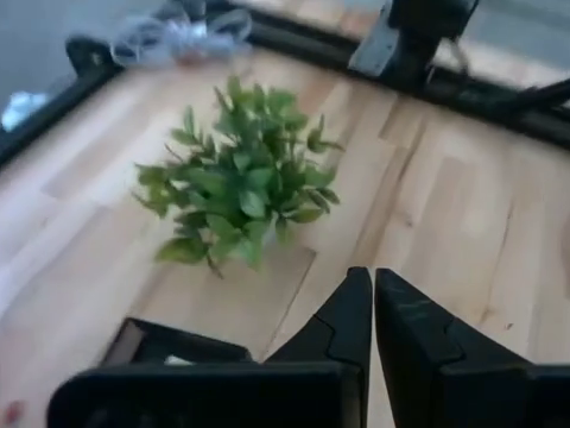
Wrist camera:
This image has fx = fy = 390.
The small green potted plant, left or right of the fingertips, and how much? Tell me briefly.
Maybe 8.1 cm to the left.
